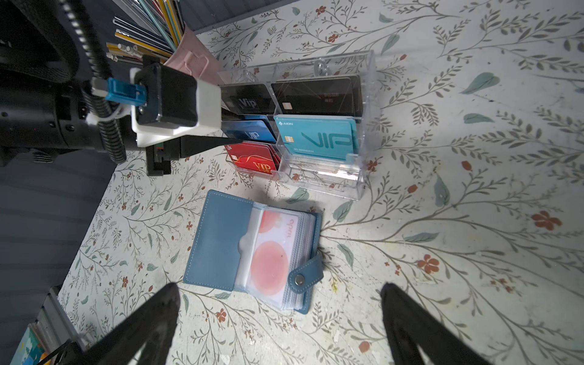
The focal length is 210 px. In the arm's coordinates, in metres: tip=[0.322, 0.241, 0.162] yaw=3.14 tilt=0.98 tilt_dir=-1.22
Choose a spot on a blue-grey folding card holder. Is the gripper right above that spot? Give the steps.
Blue-grey folding card holder: at (224, 222)
Going straight down, the gripper lands at: (344, 283)
Error right in the image ≈ -0.128 m
Error up in the image ≈ 0.066 m
Image right, in the arm's axes = (cos(yaw), sin(yaw)) = (cos(3.14), sin(3.14)) = (-1.000, 0.002)
Image up, in the arm's axes = (-sin(yaw), cos(yaw)) = (-0.002, -1.000)
Move = error right * image right + error up * image up = -0.128 * (-1.000, 0.002) + 0.066 * (-0.002, -1.000) = (0.128, -0.066) m
Goal = tip + move = (0.322, 0.241) + (0.128, -0.066) = (0.450, 0.175) m
Length of the move = sqrt(0.128^2 + (-0.066)^2) = 0.144 m
Lined up (within 0.02 m)? 0.144 >= 0.02, so no
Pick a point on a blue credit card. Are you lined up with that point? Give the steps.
Blue credit card: at (321, 137)
Going straight down, the gripper lands at: (344, 283)
Error right in the image ≈ 0.006 m (as if seen from straight overhead; perspective puts the point's pixel left of the landing spot)
Error up in the image ≈ 0.132 m
Image right, in the arm's axes = (cos(yaw), sin(yaw)) = (cos(3.14), sin(3.14)) = (-1.000, 0.002)
Image up, in the arm's axes = (-sin(yaw), cos(yaw)) = (-0.002, -1.000)
Move = error right * image right + error up * image up = 0.006 * (-1.000, 0.002) + 0.132 * (-0.002, -1.000) = (-0.006, -0.132) m
Goal = tip + move = (0.322, 0.241) + (-0.006, -0.132) = (0.316, 0.109) m
Length of the move = sqrt((-0.006)^2 + (-0.132)^2) = 0.132 m
Lined up (within 0.02 m)? 0.132 >= 0.02, so no
